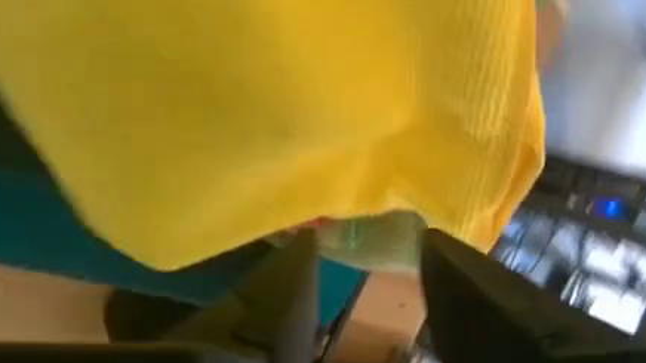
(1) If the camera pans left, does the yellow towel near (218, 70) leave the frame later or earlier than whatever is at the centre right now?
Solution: later
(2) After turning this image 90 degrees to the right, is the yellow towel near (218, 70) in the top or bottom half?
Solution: top
